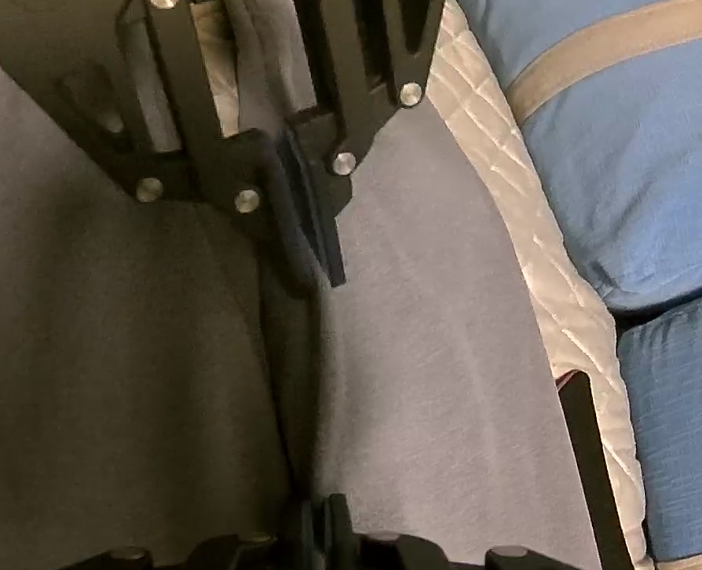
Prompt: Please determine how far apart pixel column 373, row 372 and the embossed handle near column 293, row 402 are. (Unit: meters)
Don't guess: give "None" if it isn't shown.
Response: None

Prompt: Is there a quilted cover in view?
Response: yes

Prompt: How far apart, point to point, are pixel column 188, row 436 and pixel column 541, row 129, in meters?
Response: approximately 0.396 meters

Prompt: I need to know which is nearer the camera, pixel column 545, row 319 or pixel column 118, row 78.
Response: pixel column 118, row 78

